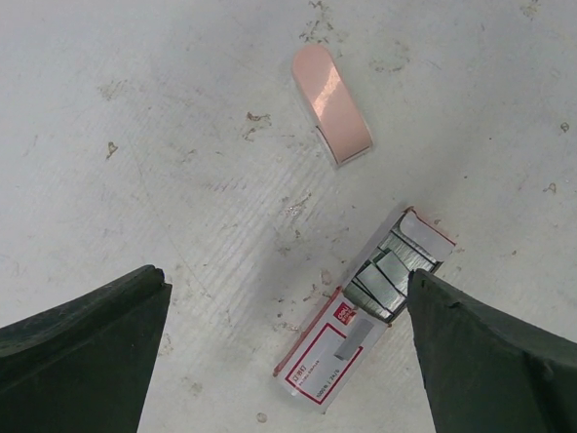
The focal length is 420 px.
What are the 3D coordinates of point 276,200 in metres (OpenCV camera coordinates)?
(-0.007, -0.010, 0.266)

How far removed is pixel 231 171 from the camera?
0.882 feet

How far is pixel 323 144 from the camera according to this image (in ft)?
0.86

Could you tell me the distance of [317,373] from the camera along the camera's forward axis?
244 mm

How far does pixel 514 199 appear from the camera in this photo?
0.827ft

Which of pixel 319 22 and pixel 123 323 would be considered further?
pixel 319 22

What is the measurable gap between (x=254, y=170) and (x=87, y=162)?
0.11 meters

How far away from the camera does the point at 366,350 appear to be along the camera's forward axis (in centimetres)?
24.4

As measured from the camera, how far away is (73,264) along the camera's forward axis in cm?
27.9

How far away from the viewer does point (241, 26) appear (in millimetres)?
268

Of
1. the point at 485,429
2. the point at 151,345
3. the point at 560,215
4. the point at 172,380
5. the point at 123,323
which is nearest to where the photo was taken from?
the point at 485,429

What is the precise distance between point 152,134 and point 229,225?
0.08 metres

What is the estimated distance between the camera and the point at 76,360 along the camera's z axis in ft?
0.30

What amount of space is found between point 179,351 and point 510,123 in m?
0.25

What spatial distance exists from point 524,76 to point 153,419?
319 mm

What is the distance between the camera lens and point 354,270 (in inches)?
10.30

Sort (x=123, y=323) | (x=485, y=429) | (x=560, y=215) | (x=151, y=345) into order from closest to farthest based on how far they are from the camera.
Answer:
1. (x=485, y=429)
2. (x=123, y=323)
3. (x=151, y=345)
4. (x=560, y=215)

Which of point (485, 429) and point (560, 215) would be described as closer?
point (485, 429)

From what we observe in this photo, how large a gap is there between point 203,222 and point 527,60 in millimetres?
222

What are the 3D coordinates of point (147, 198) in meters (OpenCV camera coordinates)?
(-0.091, -0.011, 0.274)

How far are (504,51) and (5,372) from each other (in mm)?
284

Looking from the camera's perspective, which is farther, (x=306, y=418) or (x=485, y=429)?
(x=306, y=418)

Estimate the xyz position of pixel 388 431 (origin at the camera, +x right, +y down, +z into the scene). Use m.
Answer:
(0.063, 0.136, 0.260)
